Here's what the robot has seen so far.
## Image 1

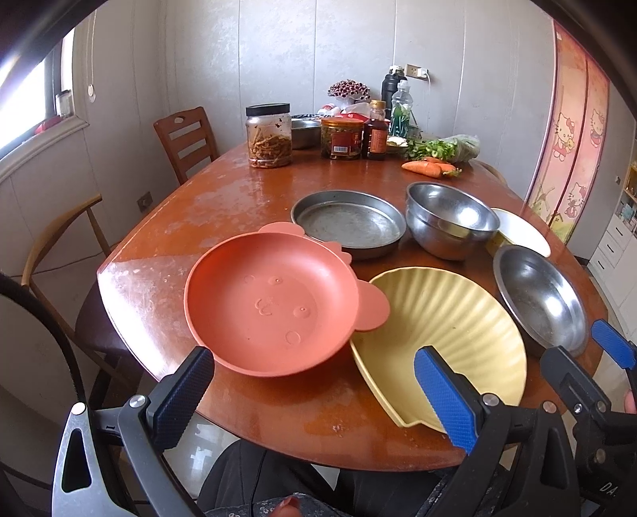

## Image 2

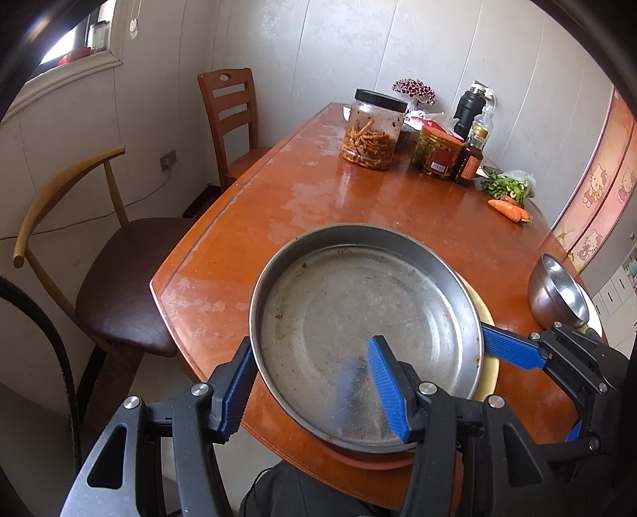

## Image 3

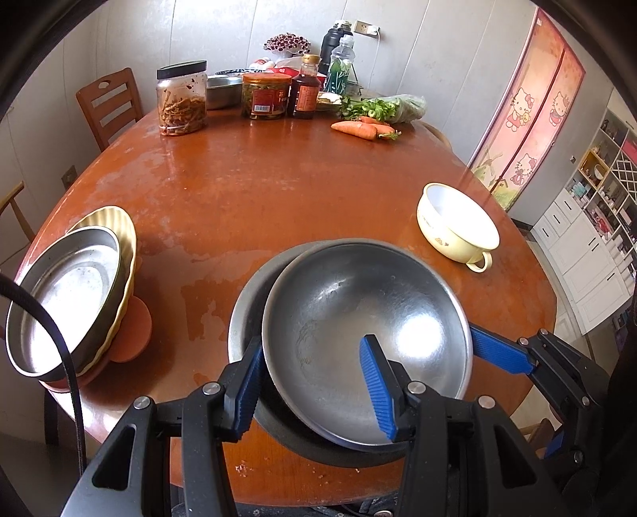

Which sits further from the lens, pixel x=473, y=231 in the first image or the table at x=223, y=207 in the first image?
table at x=223, y=207 in the first image
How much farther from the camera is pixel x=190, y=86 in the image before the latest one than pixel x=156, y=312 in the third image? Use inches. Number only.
25
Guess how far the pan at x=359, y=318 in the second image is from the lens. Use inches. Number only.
6
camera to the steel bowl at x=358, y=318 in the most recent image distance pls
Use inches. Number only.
6
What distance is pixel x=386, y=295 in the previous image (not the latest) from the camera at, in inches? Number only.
6
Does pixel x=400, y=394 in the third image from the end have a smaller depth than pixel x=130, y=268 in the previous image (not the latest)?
Yes.
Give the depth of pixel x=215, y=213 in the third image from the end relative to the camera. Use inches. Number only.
13
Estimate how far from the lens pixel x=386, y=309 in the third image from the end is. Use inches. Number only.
7
